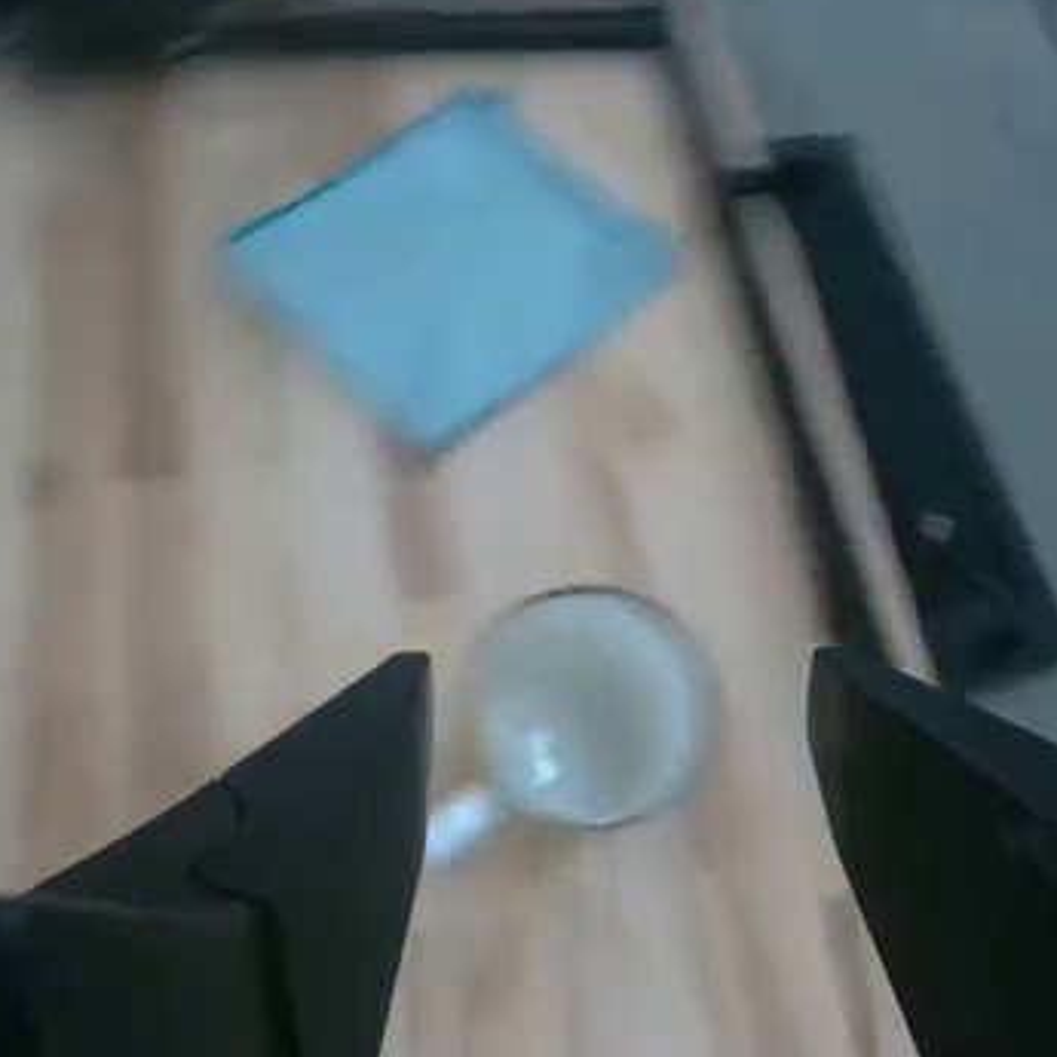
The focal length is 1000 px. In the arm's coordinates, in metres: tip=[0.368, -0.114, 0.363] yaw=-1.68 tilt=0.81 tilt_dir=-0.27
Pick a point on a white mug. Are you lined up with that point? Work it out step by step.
White mug: pixel (589, 675)
Going straight down, the gripper lands at: (411, 904)
Error right in the image ~ 0.058 m
Error up in the image ~ 0.076 m
Image right, in the arm's axes = (cos(yaw), sin(yaw)) = (cos(-1.68), sin(-1.68)) = (-0.109, -0.994)
Image up, in the arm's axes = (-sin(yaw), cos(yaw)) = (0.994, -0.109)
Move = error right * image right + error up * image up = 0.058 * (-0.109, -0.994) + 0.076 * (0.994, -0.109) = (0.069, -0.066) m
New position = tip + move = (0.368, -0.114) + (0.069, -0.066) = (0.437, -0.180) m
Distance to move = sqrt(0.069**2 + (-0.066)**2) = 0.095 m
Lined up (within 0.02 m)? 0.095 >= 0.02, so no
